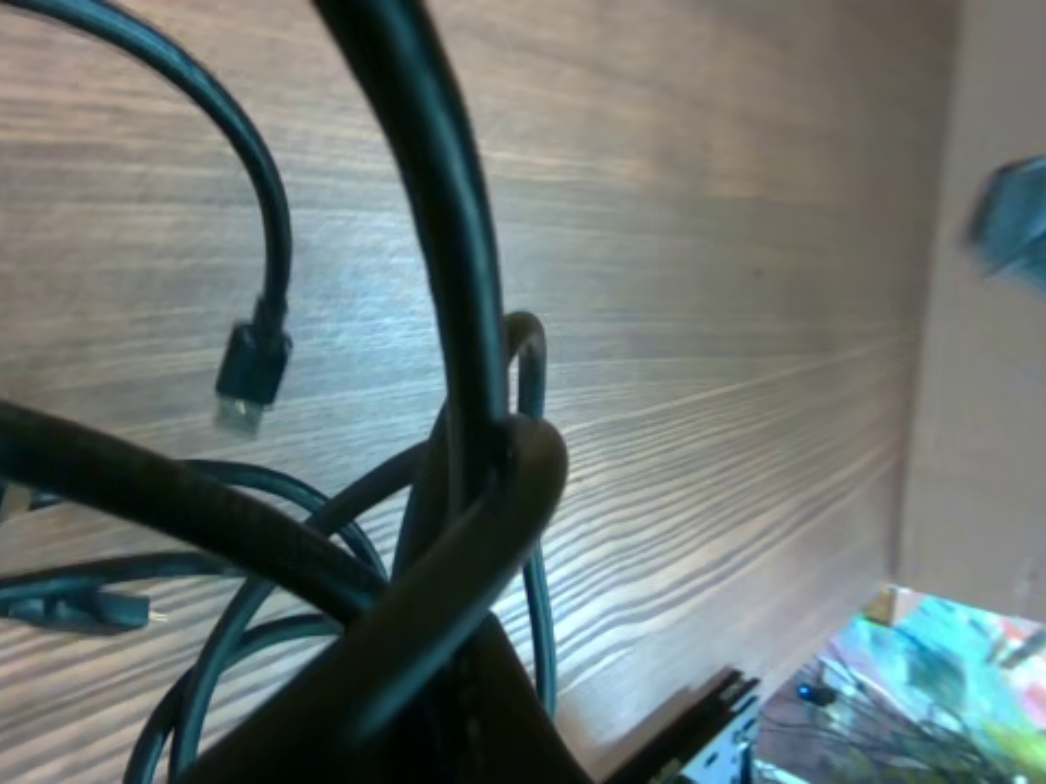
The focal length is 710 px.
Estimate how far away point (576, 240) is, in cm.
33.4
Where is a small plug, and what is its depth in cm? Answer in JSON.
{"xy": [260, 345], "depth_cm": 22.8}
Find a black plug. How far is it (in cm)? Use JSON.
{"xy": [101, 613], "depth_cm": 20.2}
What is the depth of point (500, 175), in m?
0.295
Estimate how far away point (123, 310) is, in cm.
20.4
